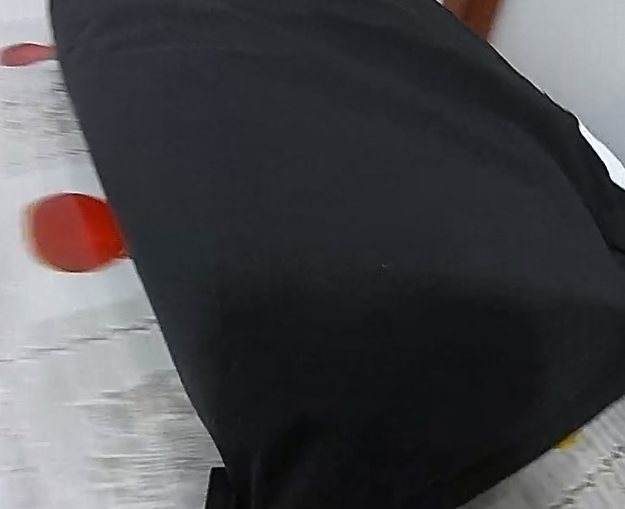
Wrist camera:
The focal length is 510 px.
Of the point at (x=66, y=391) and the point at (x=592, y=468), the camera is farther from the point at (x=592, y=468).
Of the point at (x=549, y=60) and the point at (x=193, y=423), the camera is farther from the point at (x=549, y=60).
Of the point at (x=99, y=299) and the point at (x=149, y=413), the camera is farther from the point at (x=99, y=299).
Straight-line distance, the point at (x=66, y=391) to the point at (x=592, y=468): eight inches.
The point at (x=192, y=442) sits five inches from the camera.
In the real scene, the point at (x=193, y=423) and the point at (x=99, y=299) are separated by two inches, point to point.
The Euclidean distance from the point at (x=549, y=60) to the point at (x=192, y=442) measures twenty-five inches.
